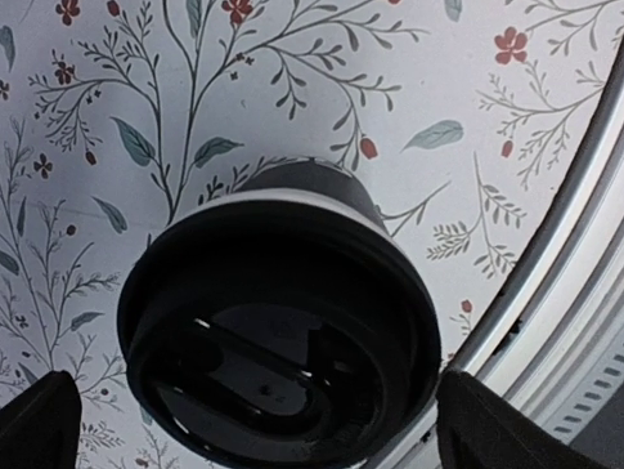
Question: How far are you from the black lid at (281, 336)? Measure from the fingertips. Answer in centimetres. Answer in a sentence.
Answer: The distance separating the black lid at (281, 336) from the fingertips is 1.9 cm.

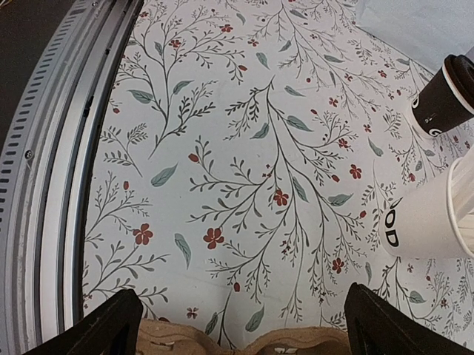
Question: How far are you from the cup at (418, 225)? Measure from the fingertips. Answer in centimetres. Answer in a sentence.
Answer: The distance separating the cup at (418, 225) from the fingertips is 17.4 cm.

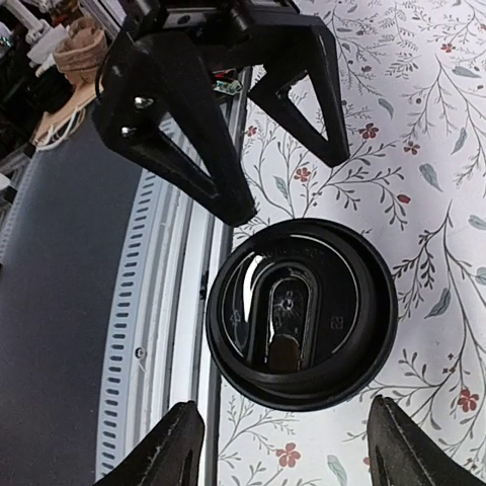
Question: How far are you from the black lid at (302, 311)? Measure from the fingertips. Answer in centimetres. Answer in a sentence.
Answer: The distance separating the black lid at (302, 311) from the fingertips is 5.1 cm.

